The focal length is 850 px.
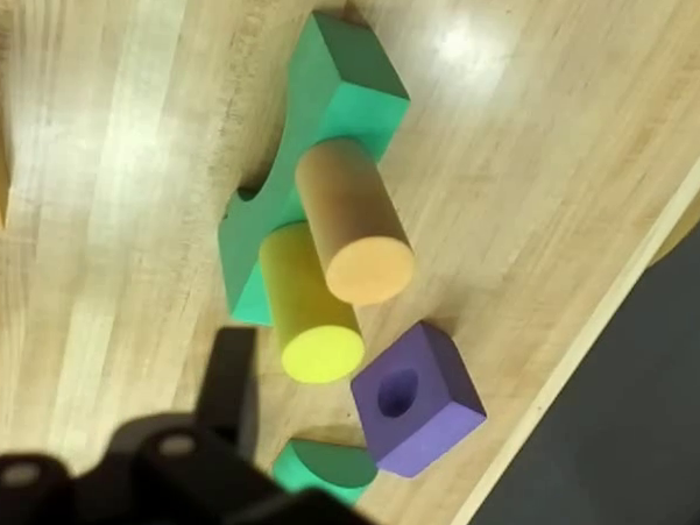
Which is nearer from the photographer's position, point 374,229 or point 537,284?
point 374,229

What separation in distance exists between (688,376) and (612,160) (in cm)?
203.5

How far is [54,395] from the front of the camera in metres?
0.565

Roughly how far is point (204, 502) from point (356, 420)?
55.7 centimetres

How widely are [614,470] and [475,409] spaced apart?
7.328 feet

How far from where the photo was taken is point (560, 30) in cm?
48.1

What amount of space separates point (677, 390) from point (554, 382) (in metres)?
1.916

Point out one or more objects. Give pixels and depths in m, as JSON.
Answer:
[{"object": "purple block", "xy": [433, 404], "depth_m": 0.559}]

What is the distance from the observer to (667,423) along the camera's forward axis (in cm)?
250.3

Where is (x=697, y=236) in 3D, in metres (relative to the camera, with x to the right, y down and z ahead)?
(0.822, -0.060, 2.035)

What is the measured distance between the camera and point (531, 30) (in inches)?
18.78

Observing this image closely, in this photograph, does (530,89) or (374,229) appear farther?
(530,89)

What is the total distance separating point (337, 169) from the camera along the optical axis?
1.252 feet

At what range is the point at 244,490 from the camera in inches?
4.08

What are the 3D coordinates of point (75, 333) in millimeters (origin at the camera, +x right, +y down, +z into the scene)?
(-173, 45, 536)

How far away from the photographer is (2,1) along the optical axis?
40.9 centimetres

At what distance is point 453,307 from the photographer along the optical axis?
0.595 m

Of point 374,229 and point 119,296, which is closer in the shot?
point 374,229
